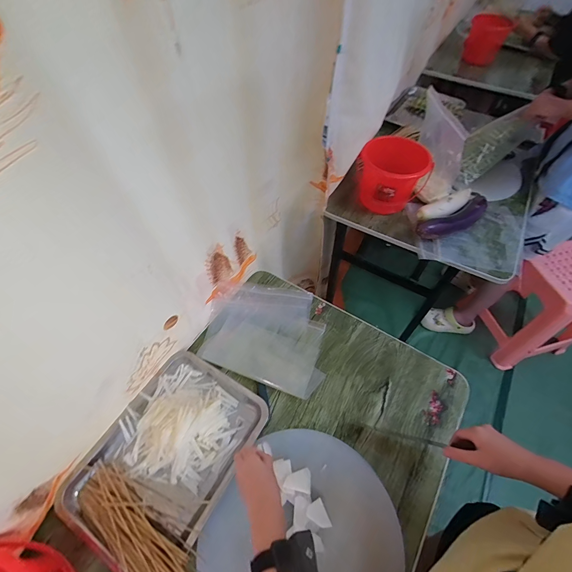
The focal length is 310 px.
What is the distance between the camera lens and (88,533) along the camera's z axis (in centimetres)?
54.1

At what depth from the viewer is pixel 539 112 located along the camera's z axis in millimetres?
1016

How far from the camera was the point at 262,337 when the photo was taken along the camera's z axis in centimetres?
75.9

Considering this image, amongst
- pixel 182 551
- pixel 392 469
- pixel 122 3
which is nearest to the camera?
pixel 122 3

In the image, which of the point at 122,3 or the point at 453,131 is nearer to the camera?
the point at 122,3

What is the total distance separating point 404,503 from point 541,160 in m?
1.20

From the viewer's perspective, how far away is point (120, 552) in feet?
1.72

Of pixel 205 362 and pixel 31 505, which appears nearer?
pixel 31 505

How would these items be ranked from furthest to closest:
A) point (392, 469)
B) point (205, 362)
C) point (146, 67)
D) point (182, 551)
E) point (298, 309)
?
point (298, 309) → point (205, 362) → point (392, 469) → point (182, 551) → point (146, 67)

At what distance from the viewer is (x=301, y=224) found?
1.10m

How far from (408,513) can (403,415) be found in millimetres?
177

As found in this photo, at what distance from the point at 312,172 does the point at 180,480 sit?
2.692 feet

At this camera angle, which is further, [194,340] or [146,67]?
[194,340]

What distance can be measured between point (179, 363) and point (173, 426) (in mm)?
155

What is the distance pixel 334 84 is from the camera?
0.70 metres

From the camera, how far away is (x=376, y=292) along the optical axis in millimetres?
1567

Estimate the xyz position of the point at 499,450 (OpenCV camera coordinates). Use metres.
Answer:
(0.324, 0.250, 0.474)

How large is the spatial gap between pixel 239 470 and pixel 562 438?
6.983 feet

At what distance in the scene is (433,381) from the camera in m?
0.71

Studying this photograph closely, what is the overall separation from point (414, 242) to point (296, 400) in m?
0.58

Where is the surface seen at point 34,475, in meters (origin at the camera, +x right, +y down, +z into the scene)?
(-0.356, 0.269, 0.442)

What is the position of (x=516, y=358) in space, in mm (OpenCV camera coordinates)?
(1049, 330, 1420)

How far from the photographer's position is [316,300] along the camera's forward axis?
0.82 metres
